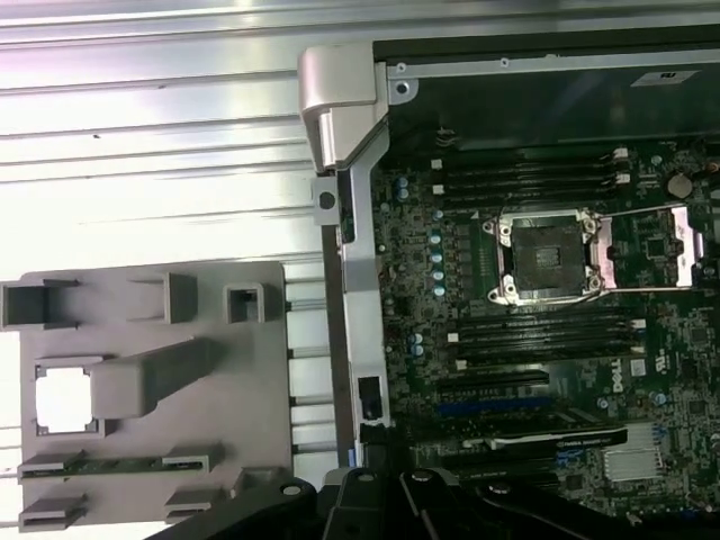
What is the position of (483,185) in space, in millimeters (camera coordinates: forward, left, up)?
(362, -100, 74)

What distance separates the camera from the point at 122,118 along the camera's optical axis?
378 mm

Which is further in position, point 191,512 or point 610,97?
point 191,512

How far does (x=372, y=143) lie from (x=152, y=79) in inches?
10.31

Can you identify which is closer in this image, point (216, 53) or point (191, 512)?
point (191, 512)

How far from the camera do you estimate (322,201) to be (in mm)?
225

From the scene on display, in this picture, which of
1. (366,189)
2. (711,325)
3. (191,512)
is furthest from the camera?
(711,325)

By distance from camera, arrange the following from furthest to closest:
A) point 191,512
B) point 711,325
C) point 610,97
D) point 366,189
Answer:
point 711,325, point 191,512, point 610,97, point 366,189

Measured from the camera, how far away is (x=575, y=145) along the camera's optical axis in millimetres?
364

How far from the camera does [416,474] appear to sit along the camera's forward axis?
0.120 meters

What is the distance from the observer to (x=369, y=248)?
223 mm

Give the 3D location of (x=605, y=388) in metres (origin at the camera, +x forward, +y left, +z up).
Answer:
(0.359, -0.200, -0.092)

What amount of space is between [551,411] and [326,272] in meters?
0.199

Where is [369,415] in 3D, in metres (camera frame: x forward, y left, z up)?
(0.205, -0.004, -0.065)

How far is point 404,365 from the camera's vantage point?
14.03 inches

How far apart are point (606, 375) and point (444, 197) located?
0.196 m

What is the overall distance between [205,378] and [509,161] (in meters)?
0.307

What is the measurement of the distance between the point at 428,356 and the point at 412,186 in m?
0.138

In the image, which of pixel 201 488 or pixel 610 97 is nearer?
pixel 610 97

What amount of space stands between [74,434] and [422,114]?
1.170ft

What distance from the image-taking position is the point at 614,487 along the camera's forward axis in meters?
0.355

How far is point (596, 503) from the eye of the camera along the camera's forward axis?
0.356 metres

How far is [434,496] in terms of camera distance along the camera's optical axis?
0.106 metres
